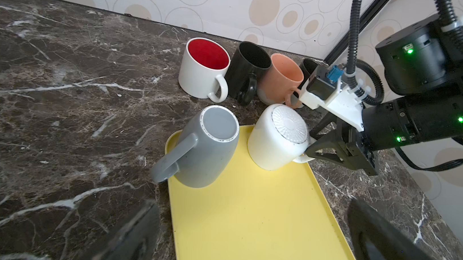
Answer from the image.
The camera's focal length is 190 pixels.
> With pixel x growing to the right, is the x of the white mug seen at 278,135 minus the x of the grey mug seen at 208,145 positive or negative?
positive
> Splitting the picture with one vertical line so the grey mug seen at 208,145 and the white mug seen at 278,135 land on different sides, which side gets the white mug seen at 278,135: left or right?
right
